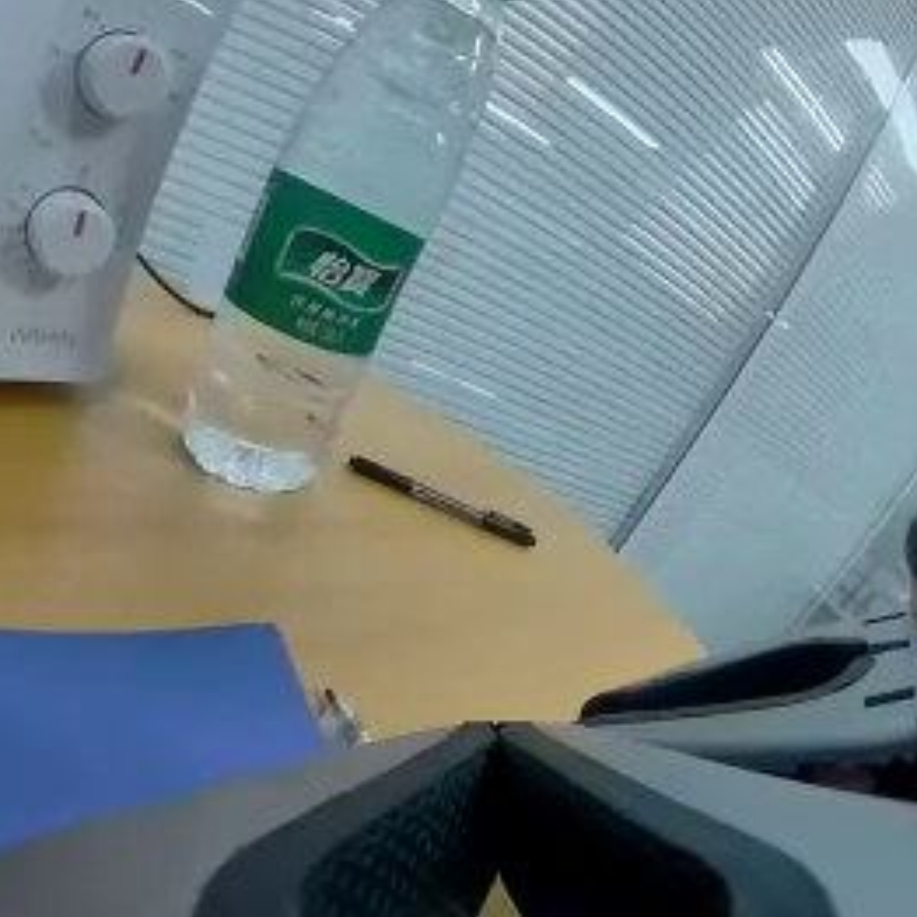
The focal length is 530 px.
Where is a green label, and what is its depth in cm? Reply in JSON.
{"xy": [320, 267], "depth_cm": 23.6}
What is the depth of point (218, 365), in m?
0.26
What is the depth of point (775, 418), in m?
1.13
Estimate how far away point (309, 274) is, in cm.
23.6
